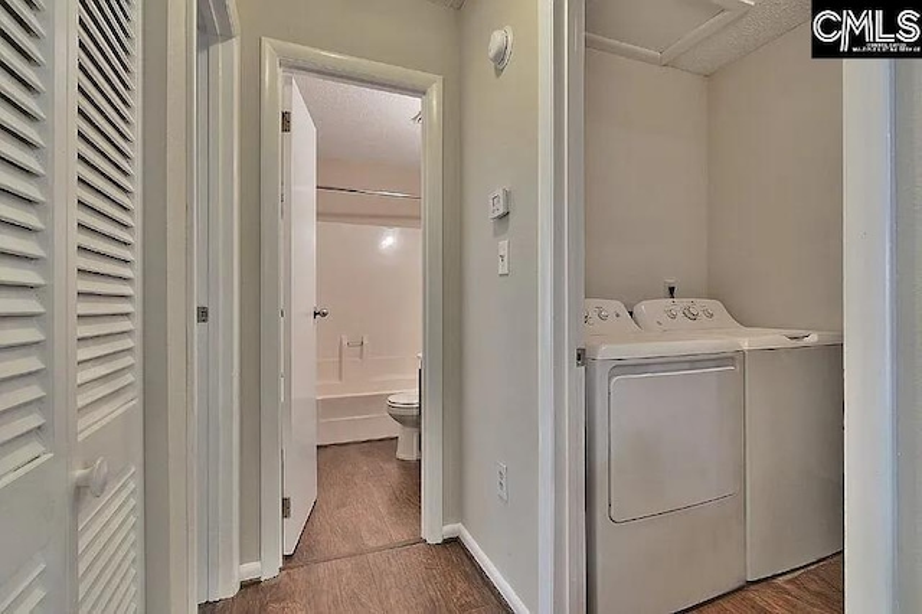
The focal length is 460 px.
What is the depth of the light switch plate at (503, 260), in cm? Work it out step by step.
Edges: (503, 240), (503, 275)
Physical size: about 12.8 cm
Size in pixels = 275 - 240 = 35 px
Depth = focal length * physical size / size in pixels = 460 * 12.8 / 35 = 168.2 cm
